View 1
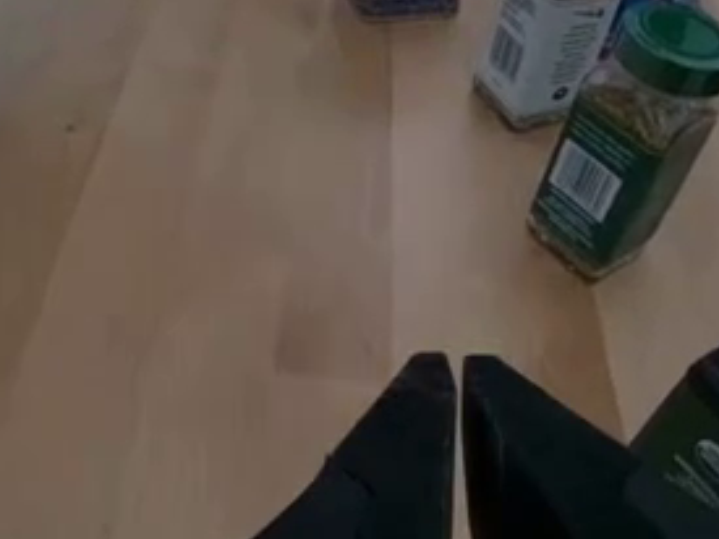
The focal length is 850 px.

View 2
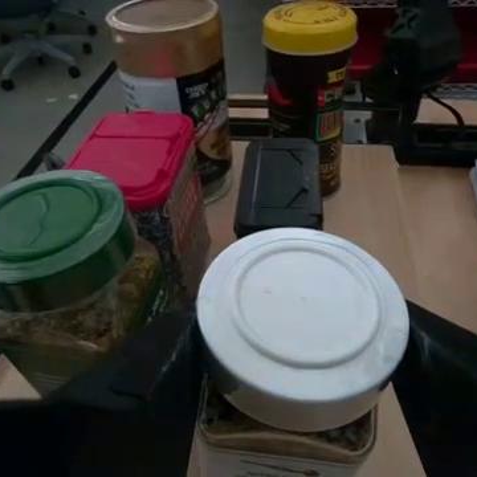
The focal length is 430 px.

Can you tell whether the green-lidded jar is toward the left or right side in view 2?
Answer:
left
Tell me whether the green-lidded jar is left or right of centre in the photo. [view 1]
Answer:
right
